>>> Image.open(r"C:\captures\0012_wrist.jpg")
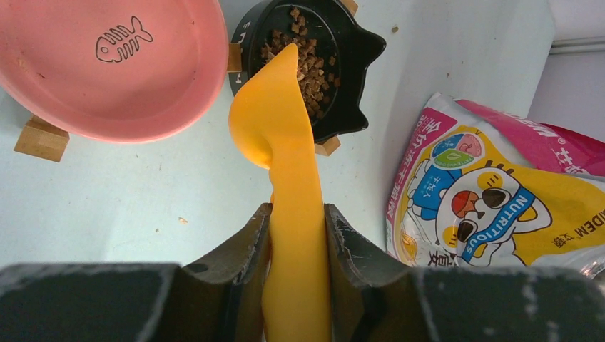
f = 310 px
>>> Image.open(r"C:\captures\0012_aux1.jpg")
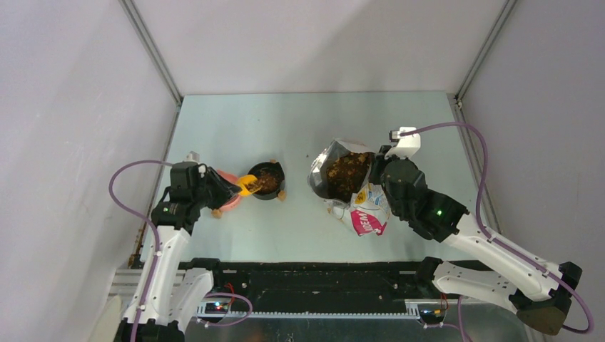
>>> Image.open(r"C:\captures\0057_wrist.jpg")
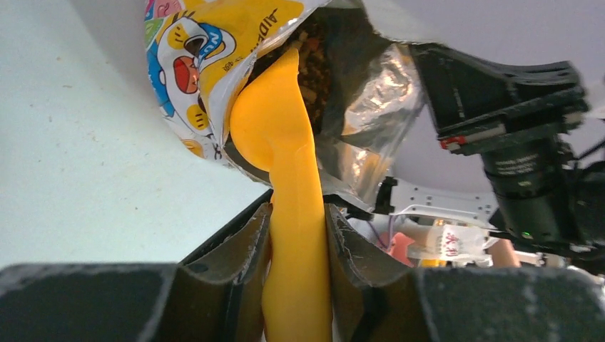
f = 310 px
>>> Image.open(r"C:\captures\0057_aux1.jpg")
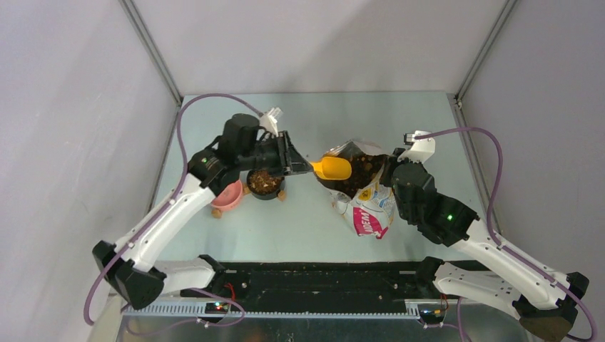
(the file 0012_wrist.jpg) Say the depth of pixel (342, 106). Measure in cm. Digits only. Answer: 30.7
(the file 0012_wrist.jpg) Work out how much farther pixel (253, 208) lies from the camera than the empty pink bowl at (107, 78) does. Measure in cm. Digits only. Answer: 12.2
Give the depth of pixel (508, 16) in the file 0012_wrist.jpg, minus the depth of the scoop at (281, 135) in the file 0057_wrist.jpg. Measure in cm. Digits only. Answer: 42.2
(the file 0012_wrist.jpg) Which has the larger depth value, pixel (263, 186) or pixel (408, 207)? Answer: pixel (408, 207)
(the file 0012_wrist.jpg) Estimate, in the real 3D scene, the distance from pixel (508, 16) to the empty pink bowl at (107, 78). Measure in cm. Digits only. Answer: 68.9
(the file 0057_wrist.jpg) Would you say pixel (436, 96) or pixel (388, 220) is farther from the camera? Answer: pixel (388, 220)
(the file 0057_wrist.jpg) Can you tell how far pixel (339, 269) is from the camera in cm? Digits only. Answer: 8.0
